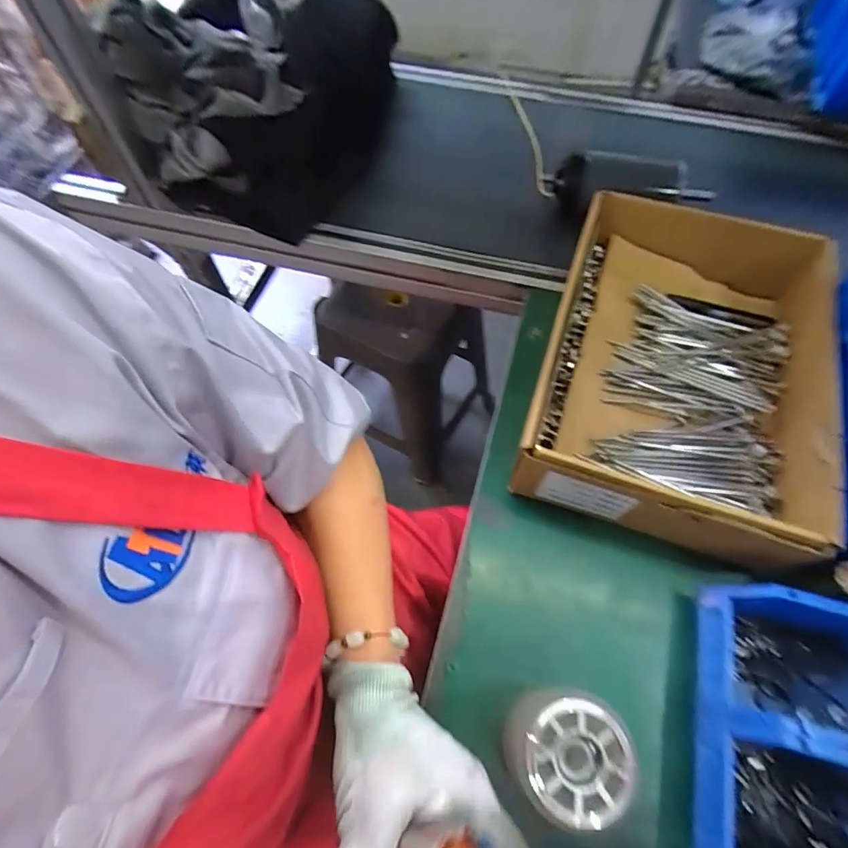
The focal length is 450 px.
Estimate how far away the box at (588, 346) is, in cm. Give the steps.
Edges: (684, 206), (684, 549)
True size ≈ 36.7 cm
Size in pixels = 549 − 206 = 343 px
Depth = focal length × true size / size in pixels = 450 × 36.7 / 343 = 48.1 cm
